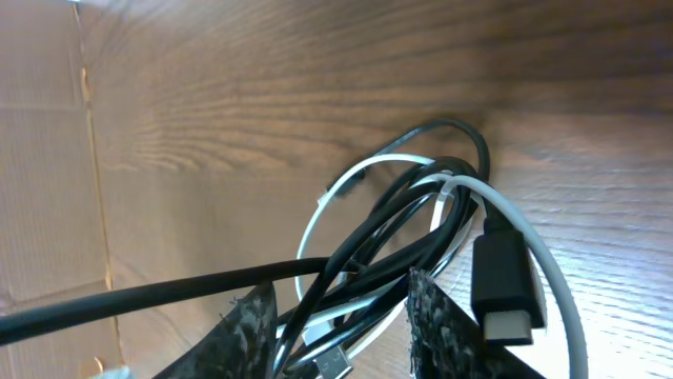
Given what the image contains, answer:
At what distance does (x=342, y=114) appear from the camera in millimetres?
229

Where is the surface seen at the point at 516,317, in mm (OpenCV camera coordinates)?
(40, 28, 73)

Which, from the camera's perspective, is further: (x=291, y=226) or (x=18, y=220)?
(x=18, y=220)

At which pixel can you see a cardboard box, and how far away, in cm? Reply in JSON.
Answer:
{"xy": [42, 158], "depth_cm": 68.5}

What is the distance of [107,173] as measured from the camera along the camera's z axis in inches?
27.04

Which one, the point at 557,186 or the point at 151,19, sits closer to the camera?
the point at 557,186

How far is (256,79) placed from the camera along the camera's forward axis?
293mm

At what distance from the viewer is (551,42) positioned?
143 mm

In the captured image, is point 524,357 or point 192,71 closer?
point 524,357

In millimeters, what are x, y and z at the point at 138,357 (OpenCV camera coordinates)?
(-403, 349, 698)

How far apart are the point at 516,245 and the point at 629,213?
8.1 cm

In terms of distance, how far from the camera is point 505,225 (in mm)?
99

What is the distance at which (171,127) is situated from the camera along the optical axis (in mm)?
430

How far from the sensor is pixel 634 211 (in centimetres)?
13.1

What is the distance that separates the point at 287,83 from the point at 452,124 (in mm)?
140

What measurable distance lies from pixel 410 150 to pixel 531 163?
0.063m

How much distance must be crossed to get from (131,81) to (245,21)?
0.324 metres

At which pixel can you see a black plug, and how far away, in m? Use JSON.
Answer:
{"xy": [506, 276], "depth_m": 0.081}

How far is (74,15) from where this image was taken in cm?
70.5
